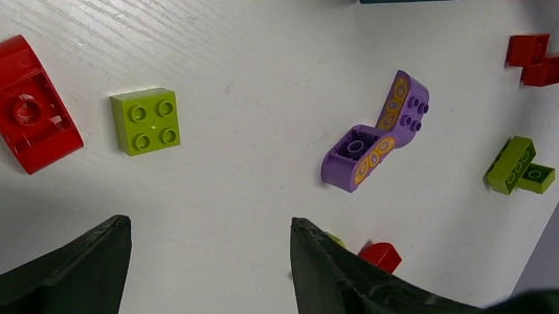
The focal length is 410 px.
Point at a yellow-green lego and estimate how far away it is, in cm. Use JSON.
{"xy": [146, 113], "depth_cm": 22.3}
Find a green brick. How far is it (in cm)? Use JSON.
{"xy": [537, 180], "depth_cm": 52.1}
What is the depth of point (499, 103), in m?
0.457
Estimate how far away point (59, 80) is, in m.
0.215
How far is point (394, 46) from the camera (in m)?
0.340
